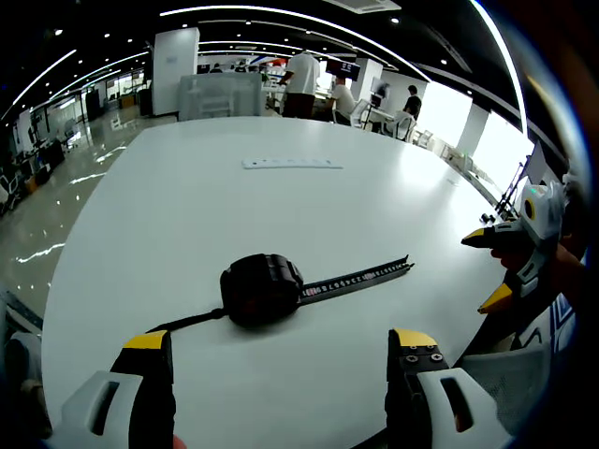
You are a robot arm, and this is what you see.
* **the table located at (x=299, y=210) or the spot at (x=402, y=369) farther away:** The table located at (x=299, y=210)
* **the spot at (x=392, y=196) or the spot at (x=262, y=192) farther away:** The spot at (x=392, y=196)
* **the spot at (x=351, y=368) or the spot at (x=382, y=195) farther away:** The spot at (x=382, y=195)
* **the spot at (x=348, y=76) or the spot at (x=146, y=219) farther away:** The spot at (x=348, y=76)
* **distance the table located at (x=299, y=210) to the spot at (x=348, y=76):** 4095 mm
* **Euclidean distance the spot at (x=146, y=219) to the spot at (x=351, y=368):** 402 mm
